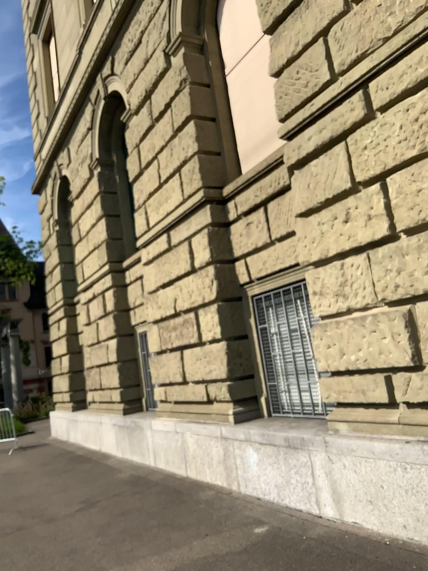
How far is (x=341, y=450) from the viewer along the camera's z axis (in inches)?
164

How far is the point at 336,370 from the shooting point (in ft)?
14.0

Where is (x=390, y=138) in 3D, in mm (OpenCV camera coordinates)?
(1375, -1095, 3738)

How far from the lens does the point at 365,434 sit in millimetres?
3984

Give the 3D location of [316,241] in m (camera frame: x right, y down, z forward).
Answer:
(0.96, -0.36, 4.48)

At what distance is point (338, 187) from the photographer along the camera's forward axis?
4227 millimetres

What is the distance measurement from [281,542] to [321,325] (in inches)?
73.1

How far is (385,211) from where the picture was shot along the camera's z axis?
3.80 meters

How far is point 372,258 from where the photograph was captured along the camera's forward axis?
3949 millimetres

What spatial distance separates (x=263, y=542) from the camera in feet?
13.1

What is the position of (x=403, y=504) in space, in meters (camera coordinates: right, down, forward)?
(1.38, 1.62, 3.47)

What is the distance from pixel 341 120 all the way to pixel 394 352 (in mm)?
2037

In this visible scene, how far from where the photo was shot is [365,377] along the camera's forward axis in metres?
4.00

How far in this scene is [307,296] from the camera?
15.2 feet
